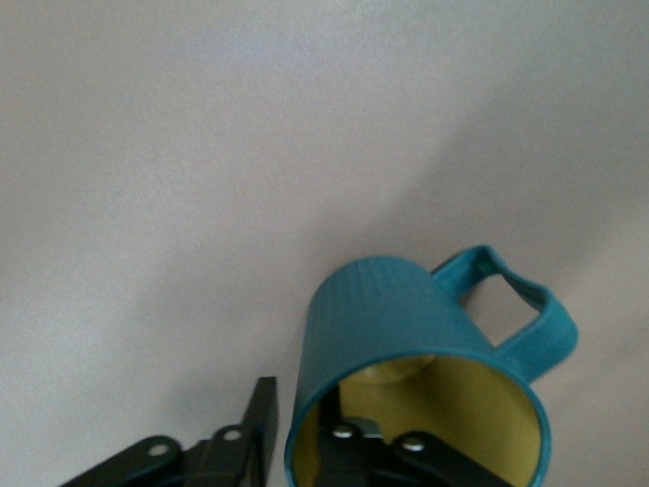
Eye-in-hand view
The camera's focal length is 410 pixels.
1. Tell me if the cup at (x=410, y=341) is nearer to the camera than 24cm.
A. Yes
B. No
A. Yes
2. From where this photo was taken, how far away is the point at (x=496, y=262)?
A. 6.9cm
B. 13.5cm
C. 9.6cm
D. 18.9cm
D. 18.9cm
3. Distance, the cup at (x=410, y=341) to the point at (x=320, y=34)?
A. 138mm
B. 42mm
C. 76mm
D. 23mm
A. 138mm
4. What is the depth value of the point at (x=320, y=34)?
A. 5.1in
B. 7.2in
B. 7.2in
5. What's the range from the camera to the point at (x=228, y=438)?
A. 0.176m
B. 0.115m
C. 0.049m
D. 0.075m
B. 0.115m
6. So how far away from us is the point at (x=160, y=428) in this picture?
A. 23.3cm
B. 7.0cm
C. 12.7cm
A. 23.3cm
